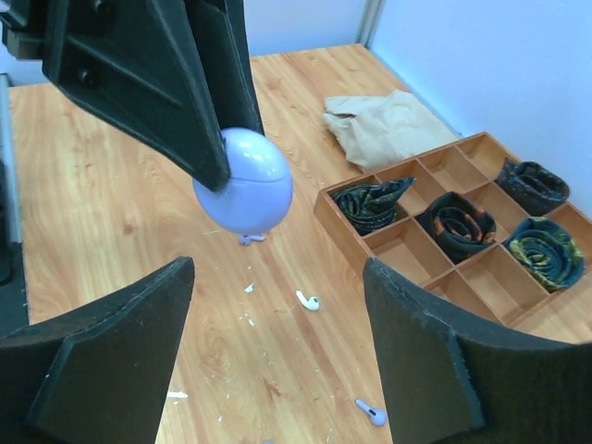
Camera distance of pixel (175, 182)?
The depth of pixel (175, 182) is 511mm.
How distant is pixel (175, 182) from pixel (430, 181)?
In the real scene, pixel (430, 181) and pixel (175, 182) are separated by 372mm, point to point.
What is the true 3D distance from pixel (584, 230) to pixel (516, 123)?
The distance separating pixel (584, 230) and pixel (516, 123) is roughly 201mm.
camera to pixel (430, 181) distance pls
From the viewpoint of this photo, pixel (430, 181) is 532mm away.
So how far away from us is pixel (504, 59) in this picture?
In camera coordinates, pixel (504, 59) has a depth of 587mm.
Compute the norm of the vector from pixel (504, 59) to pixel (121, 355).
A string stretched from pixel (504, 59) to pixel (121, 355) would measure 701mm.
